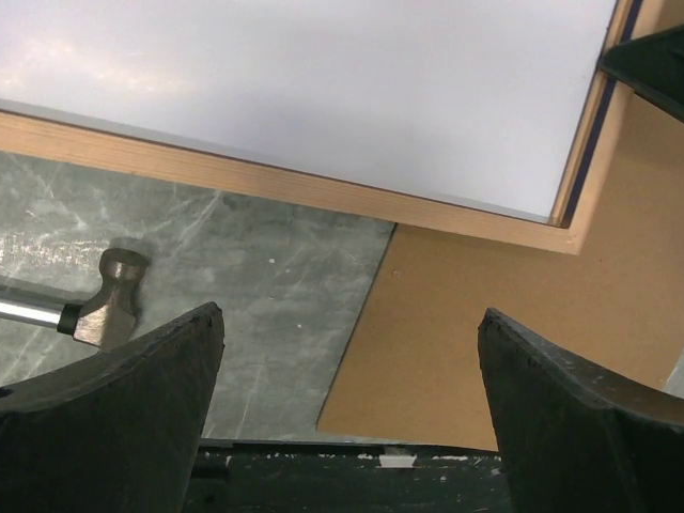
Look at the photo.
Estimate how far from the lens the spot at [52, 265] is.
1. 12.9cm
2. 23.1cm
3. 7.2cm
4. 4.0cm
2
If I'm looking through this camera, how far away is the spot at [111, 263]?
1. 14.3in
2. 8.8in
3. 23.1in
2
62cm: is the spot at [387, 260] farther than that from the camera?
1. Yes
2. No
2
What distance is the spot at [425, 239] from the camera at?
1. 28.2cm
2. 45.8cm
1
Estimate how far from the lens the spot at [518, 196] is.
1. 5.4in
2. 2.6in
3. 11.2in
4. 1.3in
3
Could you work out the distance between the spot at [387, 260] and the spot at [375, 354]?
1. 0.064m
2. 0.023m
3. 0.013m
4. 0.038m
1
